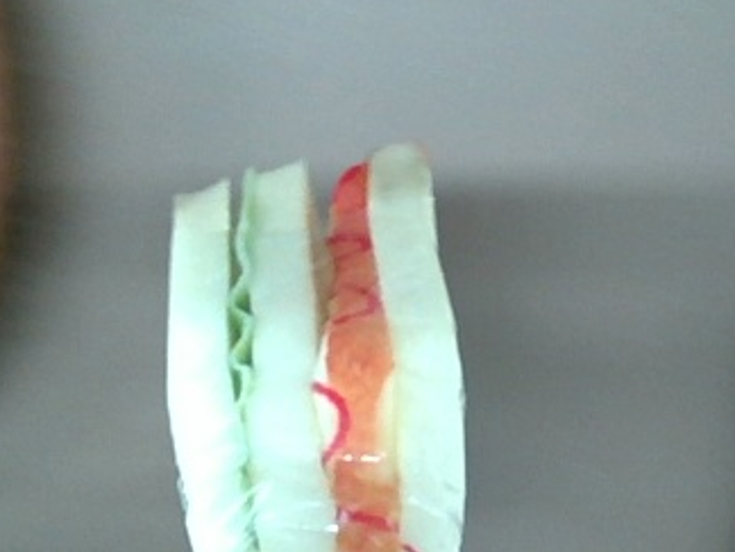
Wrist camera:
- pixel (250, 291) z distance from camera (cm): 15.1
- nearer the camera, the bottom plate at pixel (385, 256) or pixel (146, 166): Bottom plate not found.
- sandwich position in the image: (323, 455)
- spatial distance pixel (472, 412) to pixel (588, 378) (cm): 4.2
